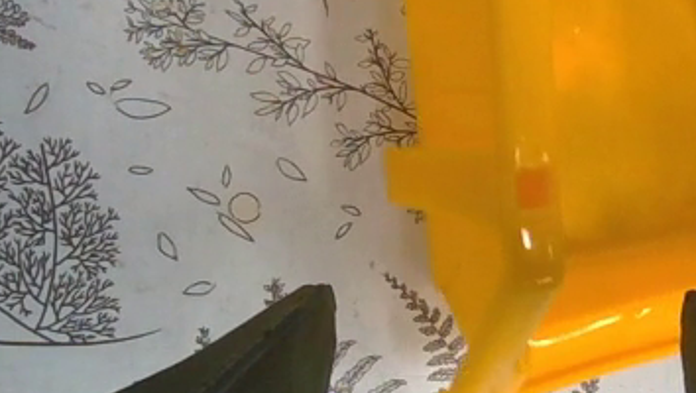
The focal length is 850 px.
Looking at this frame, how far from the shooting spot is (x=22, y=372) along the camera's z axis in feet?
0.653

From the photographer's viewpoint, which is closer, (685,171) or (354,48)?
(354,48)

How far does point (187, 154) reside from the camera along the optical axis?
206mm

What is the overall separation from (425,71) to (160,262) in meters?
0.075

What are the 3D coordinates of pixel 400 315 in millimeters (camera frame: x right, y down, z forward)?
(14, 31, 220)

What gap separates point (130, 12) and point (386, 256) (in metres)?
0.082

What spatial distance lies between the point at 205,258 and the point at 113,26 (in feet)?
0.183

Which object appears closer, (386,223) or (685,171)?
(386,223)

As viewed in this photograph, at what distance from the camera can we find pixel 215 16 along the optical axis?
0.206 metres

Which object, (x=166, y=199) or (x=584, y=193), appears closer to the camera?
(x=166, y=199)

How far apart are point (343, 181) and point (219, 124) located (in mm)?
32

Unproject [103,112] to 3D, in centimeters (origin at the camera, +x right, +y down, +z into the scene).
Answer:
(-5.3, -1.8, 20.1)

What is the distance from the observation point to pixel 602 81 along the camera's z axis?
0.230 m

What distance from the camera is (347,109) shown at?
0.215 m

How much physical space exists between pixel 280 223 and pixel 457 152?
55 mm

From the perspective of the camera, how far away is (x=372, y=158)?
0.217 meters

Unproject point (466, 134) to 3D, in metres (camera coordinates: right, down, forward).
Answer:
(0.025, -0.013, 0.172)

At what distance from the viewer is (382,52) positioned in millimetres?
216

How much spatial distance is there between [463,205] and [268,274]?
60 millimetres

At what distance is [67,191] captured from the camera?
0.655 feet

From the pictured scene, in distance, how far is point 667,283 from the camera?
0.643 feet
